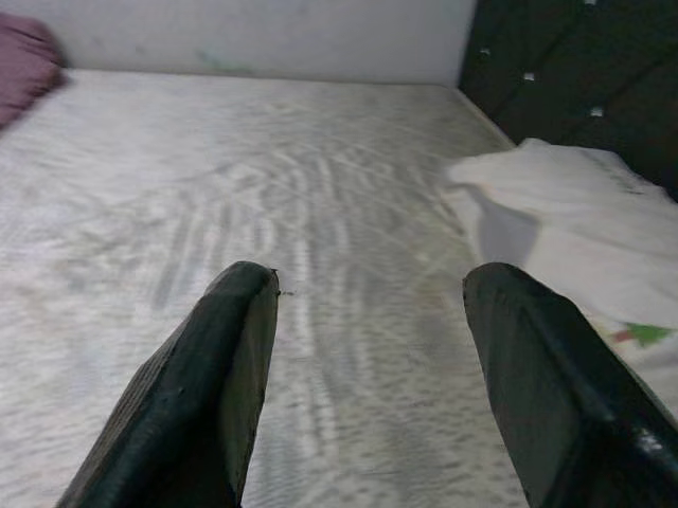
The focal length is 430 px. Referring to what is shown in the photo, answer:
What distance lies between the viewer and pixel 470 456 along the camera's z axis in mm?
468

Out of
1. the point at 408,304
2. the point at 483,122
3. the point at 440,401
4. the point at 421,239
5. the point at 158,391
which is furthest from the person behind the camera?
the point at 483,122

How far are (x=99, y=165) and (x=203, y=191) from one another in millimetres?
240

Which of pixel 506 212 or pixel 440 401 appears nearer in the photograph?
pixel 440 401

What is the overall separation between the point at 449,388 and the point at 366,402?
0.109 meters

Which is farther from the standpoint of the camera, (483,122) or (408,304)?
(483,122)

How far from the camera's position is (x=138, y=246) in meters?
0.691

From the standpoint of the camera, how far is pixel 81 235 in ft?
2.295

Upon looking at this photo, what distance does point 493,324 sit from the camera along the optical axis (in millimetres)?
91

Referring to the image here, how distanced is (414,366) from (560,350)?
51.0 centimetres

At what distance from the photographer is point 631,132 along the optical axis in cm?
76.7

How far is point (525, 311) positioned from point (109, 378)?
537 millimetres

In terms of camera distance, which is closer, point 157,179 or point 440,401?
point 440,401

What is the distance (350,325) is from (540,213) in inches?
12.07

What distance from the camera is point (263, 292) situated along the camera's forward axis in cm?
8.7

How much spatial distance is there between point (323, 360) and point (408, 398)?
0.371 feet

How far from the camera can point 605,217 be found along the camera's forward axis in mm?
561

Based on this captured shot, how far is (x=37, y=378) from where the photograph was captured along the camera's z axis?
1.624 feet

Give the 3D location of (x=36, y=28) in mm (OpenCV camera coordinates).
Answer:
(-849, -623, 1208)

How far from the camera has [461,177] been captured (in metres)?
0.782

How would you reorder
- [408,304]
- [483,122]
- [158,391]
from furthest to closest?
[483,122], [408,304], [158,391]

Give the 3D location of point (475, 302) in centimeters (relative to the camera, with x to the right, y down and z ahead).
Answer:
(3.2, 1.2, 10.2)

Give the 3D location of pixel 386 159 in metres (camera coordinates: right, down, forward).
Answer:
(0.104, -0.212, 1.001)
